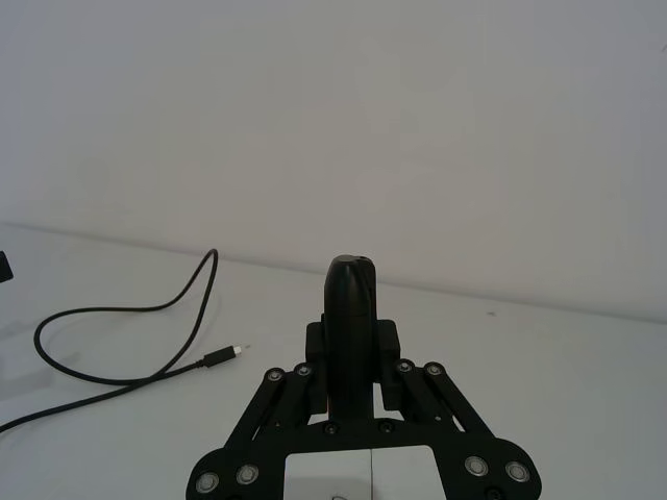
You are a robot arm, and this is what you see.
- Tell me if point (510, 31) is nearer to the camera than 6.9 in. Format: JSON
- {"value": false}
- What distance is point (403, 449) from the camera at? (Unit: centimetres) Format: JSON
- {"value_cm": 10.7}
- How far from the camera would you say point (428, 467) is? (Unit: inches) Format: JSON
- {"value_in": 4.0}
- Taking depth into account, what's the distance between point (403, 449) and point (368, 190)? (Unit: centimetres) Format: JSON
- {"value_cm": 44.7}
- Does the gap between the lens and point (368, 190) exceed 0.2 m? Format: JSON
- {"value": true}
